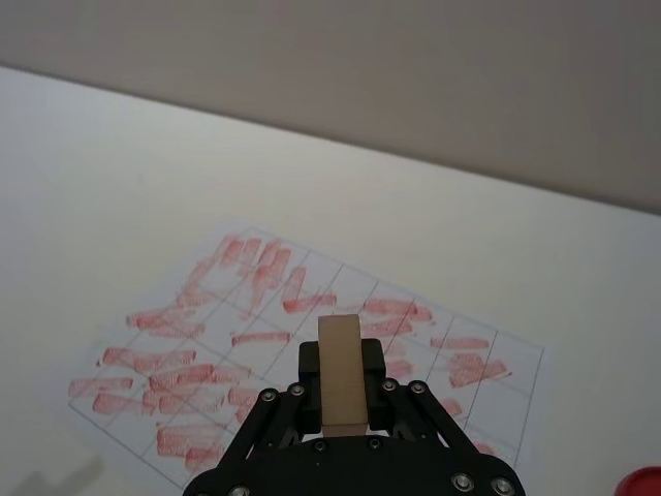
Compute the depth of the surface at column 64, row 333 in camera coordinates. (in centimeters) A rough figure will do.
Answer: Close to 31 cm.
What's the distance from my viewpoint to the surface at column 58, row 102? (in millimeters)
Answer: That's 516 mm.
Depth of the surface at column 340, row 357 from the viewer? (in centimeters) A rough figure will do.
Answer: Roughly 15 cm from the viewpoint.
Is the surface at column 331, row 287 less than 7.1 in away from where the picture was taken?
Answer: no
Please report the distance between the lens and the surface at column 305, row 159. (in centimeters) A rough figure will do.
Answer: Roughly 44 cm.
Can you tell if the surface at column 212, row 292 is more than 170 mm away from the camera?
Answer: yes
